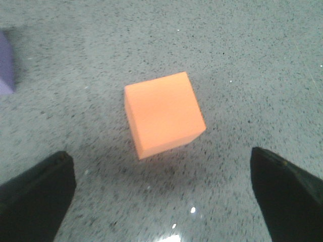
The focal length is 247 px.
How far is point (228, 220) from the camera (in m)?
0.25
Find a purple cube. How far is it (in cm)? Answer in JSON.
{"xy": [6, 62], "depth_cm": 25.0}
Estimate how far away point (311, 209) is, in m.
0.07
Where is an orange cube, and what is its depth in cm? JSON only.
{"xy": [164, 113], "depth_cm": 22.1}
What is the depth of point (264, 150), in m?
0.09
